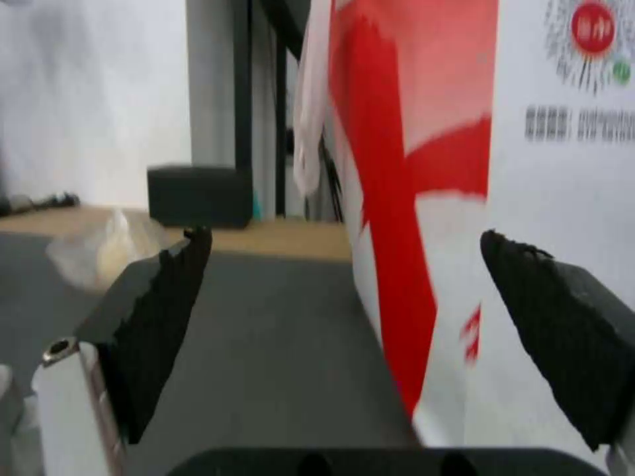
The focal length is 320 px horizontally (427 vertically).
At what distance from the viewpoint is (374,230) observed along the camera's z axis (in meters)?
0.21

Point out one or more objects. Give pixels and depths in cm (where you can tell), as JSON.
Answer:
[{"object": "small clear bag", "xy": [110, 248]}, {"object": "takeout bag", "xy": [503, 186], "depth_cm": 15.6}]

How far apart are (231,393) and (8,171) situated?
0.99 meters

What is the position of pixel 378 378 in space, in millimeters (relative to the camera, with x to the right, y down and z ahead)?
(49, 90, 272)

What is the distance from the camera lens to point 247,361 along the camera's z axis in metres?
0.29

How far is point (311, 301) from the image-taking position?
399 mm

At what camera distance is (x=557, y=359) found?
0.284ft

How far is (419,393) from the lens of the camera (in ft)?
0.62

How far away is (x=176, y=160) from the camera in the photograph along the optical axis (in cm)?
81.3

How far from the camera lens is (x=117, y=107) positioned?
0.80m

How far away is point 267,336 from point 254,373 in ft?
0.18

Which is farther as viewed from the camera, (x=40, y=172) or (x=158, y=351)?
(x=40, y=172)

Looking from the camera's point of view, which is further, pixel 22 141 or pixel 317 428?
pixel 22 141

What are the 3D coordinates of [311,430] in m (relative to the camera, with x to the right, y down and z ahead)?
(-0.006, 0.101, 0.223)

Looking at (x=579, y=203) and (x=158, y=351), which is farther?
(x=579, y=203)

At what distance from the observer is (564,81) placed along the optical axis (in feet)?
0.50

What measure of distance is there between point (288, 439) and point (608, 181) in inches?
8.29
